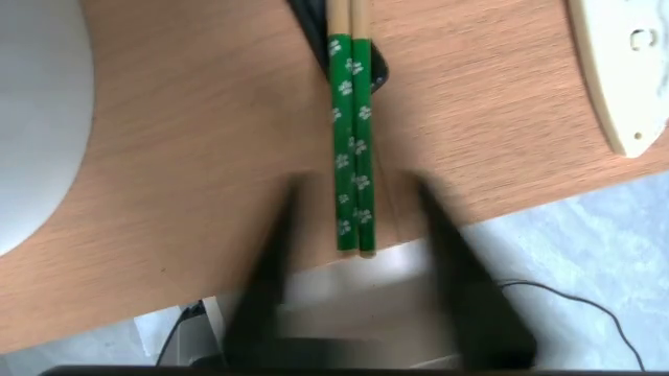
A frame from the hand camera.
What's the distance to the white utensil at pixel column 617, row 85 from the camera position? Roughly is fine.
14 centimetres
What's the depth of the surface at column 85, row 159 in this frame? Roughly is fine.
15 centimetres
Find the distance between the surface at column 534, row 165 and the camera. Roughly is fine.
15 centimetres
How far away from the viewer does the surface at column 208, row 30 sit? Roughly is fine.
15 centimetres
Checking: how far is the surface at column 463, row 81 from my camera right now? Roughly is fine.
15 centimetres
